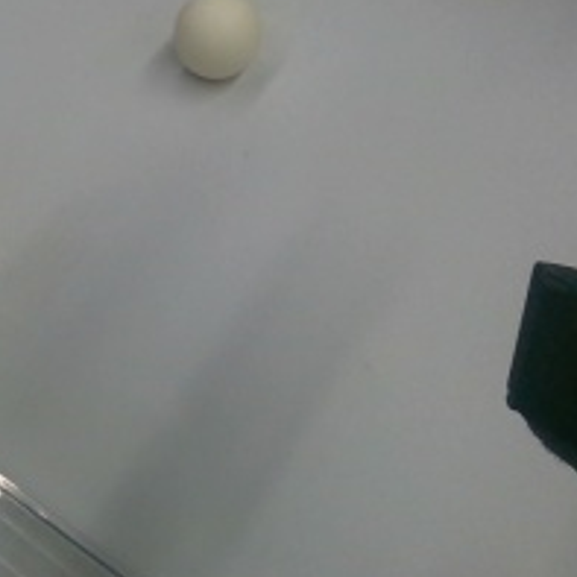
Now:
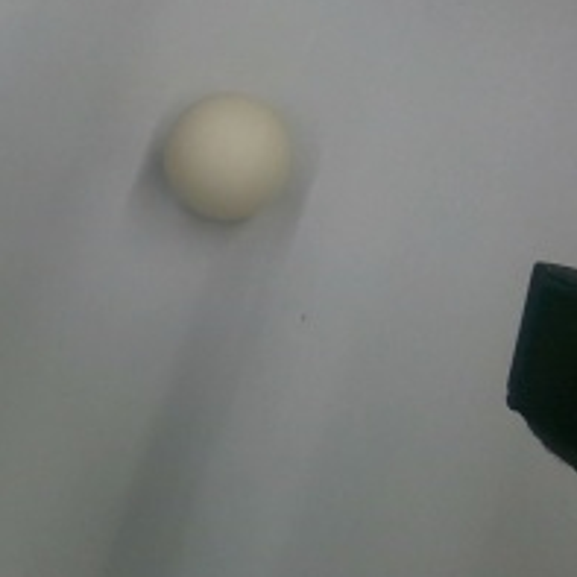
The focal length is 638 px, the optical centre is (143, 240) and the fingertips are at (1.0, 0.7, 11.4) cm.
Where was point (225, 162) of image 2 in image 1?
[213, 29]
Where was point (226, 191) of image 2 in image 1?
[209, 48]
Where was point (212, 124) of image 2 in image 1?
[205, 5]
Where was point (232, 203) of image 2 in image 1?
[211, 58]
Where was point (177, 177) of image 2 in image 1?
[178, 45]
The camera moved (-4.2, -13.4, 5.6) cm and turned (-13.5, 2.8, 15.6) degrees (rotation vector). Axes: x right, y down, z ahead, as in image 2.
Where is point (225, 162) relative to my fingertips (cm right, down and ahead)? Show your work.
Same point in image 1: (213, 29)
Lens distortion: small
Corrected for the turn = (213, 29) rotated by (13.5, -2.8, -15.6) degrees = (100, -162)
Shift in y = -162 - 162 = -324 px
Pixels from centre = -162 - 240 = -402 px
Depth = (focal length * move down - pixels from centre * move ahead) / shift = (638 * (-13.4) - (-402) * 5.6) / (-324) = (-8549.2 - (-2251.2)) / (-324) = -6298 / (-324) = 19.4 cm
Right of the camera = (x - centre x) * depth / focal length = (225 - 143) * 19.4 / 638 = 2.5 cm
Down from the camera = (y - centre y) * depth / focal length = (162 - 240) * 19.4 / 638 = -2.4 cm
Offset = (right, down, depth) - fingertips = (2.5, -2.4, 19.4) - (1.0, 0.7, 11.4) = (1.5, -3.1, 8.0) cm
Would closing now pinch that exact spot? no
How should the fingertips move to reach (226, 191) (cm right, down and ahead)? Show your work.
Same point in image 1: (209, 48)
Lens distortion: small
Corrected for the turn = (209, 48) rotated by (13.5, -2.8, -15.6) degrees = (102, -138)
Shift in y = -138 - 191 = -329 px
Pixels from centre = -138 - 240 = -378 px
Depth = (focal length * move down - pixels from centre * move ahead) / shift = (638 * (-13.4) - (-378) * 5.6) / (-329) = (-8549.2 - (-2116.8)) / (-329) = -6432.4 / (-329) = 19.6 cm
Right of the camera = (x - centre x) * depth / focal length = (226 - 143) * 19.6 / 638 = 2.5 cm
Down from the camera = (y - centre y) * depth / focal length = (191 - 240) * 19.6 / 638 = -1.5 cm
Offset = (right, down, depth) - fingertips = (2.5, -1.5, 19.6) - (1.0, 0.7, 11.4) = (1.5, -2.2, 8.2) cm
Would closing now pinch that exact spot? no
